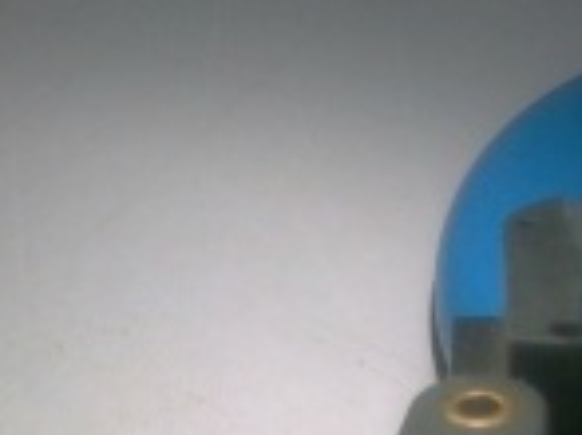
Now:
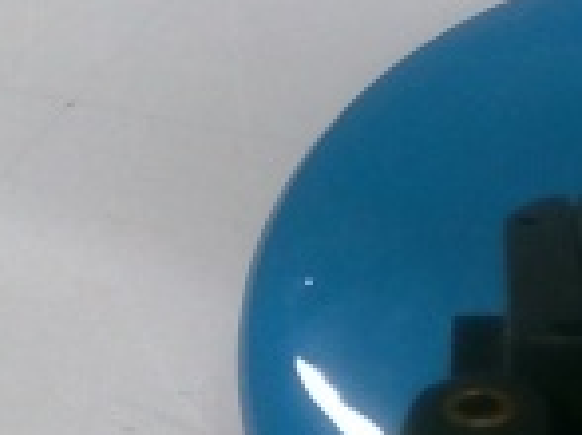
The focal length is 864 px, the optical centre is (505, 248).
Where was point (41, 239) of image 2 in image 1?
[237, 189]
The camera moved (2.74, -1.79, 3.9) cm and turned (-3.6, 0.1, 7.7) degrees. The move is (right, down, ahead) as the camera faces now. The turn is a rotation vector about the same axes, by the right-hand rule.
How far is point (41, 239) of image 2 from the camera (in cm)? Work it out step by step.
In image 1: (237, 189)
Lens distortion: small
With the camera's turn undone = (237, 189) rotated by (3.6, -0.1, -7.7) degrees = (225, 171)
Shift in x = 225 − 41 = 184 px
Pixels from centre = 225 − 505 = -280 px
Depth = (focal length × move right − pixels from centre × move ahead) ÷ shift = (864 × 2.74 − (-280) × 3.9) ÷ 184 = (2367.36 − (-1092)) ÷ 184 = 3459.36 ÷ 184 = 18.8 cm
